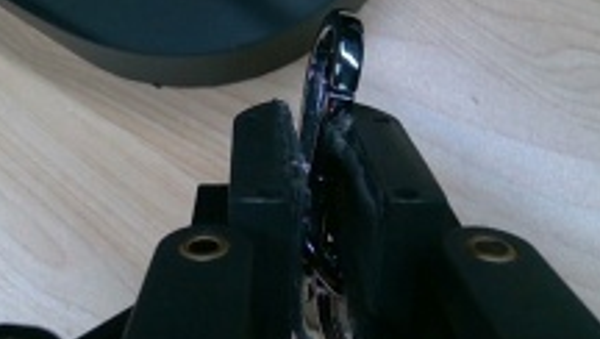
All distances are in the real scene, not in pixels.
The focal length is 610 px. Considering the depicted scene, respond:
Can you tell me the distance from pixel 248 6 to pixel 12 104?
0.091 meters

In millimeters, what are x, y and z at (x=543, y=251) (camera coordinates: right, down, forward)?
(77, 26, 198)

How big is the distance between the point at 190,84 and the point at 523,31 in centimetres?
11.8

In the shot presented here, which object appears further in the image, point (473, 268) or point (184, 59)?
point (184, 59)

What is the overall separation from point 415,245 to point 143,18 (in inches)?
6.53

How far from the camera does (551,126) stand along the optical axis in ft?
0.678

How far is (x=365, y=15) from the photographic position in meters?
0.215

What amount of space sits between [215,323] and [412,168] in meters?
0.038

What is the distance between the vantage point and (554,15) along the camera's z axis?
21.5cm

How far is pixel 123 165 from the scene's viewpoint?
0.668ft

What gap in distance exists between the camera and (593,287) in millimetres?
196

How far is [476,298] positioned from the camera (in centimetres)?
6.7

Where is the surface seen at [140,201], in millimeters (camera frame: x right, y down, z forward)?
(-54, 11, 201)

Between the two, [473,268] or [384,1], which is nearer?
[473,268]

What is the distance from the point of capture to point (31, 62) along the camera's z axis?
212 millimetres

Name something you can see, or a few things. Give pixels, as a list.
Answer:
- shiny metal clasp [337, 65]

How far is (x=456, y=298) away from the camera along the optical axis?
71 millimetres

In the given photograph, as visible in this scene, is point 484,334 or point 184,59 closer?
point 484,334
